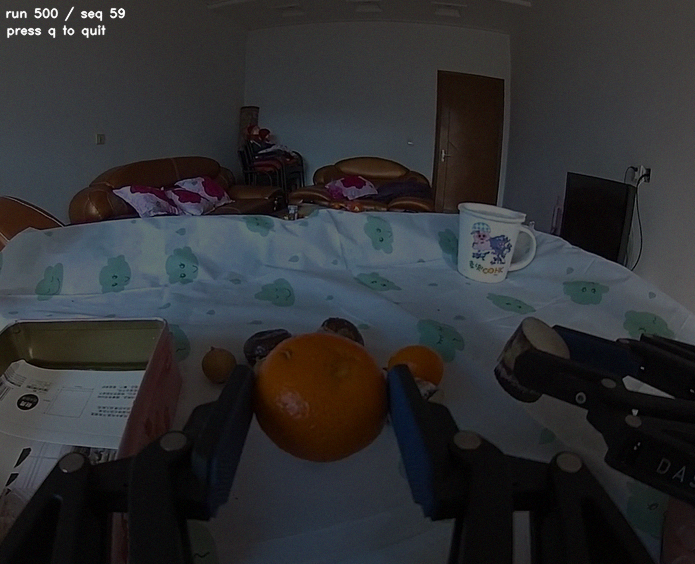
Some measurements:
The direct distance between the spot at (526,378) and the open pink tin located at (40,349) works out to thirty-three centimetres.
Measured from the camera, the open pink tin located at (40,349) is twenty centimetres away.
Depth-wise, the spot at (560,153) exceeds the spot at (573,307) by two hundred thirty-two centimetres.
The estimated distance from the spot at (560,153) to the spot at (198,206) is three hundred twenty-three centimetres.
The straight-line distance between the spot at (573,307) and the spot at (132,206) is two hundred sixty-one centimetres.
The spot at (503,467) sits seven centimetres from the camera.
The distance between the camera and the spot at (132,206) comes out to two hundred sixteen centimetres.
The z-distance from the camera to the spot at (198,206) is two hundred sixty-four centimetres.
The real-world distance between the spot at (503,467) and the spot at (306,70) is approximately four hundred ninety-five centimetres.
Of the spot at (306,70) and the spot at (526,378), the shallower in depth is the spot at (526,378).
